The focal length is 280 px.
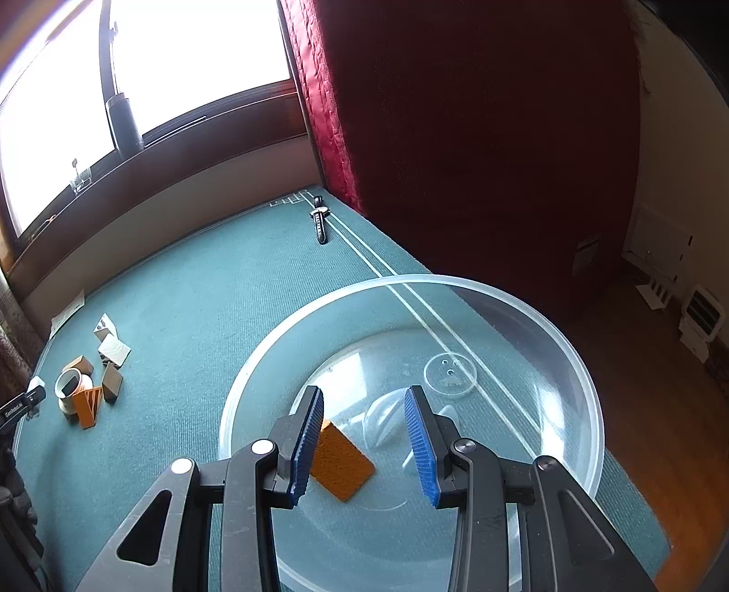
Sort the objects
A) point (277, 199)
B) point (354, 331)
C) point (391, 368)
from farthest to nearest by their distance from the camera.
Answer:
1. point (277, 199)
2. point (354, 331)
3. point (391, 368)

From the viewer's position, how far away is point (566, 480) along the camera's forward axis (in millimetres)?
55

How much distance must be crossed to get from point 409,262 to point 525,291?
60.4 centimetres

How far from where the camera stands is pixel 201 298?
31.1 centimetres

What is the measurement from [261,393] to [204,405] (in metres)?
0.064

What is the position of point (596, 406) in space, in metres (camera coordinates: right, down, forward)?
(0.130, 0.049, 0.113)

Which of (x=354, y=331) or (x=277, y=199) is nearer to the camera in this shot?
(x=354, y=331)

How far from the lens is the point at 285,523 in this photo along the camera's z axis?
12.7 centimetres

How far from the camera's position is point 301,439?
0.278 ft

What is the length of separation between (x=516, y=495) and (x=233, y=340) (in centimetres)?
25.4

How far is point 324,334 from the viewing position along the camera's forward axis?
219 millimetres

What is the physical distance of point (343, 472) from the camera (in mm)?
135

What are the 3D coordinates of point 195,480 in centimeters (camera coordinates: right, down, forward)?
(-5.0, 4.7, 6.1)

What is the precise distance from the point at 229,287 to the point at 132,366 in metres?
0.159

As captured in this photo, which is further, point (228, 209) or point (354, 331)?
point (228, 209)

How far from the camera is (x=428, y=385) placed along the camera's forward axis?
183mm

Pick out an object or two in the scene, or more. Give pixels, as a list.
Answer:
- wooden floor [660,409]
- clear bowl [588,409]

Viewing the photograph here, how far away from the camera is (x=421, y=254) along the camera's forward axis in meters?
0.503
